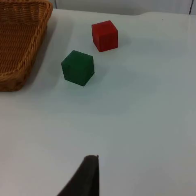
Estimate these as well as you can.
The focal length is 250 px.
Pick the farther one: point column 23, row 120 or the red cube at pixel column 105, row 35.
red cube at pixel column 105, row 35
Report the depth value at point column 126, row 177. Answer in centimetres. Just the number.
39.7
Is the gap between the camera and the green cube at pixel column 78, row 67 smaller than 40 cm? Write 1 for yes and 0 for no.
0
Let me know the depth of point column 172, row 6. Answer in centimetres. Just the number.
70.2
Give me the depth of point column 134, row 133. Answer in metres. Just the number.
0.452
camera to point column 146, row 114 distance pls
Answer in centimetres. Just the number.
48.0
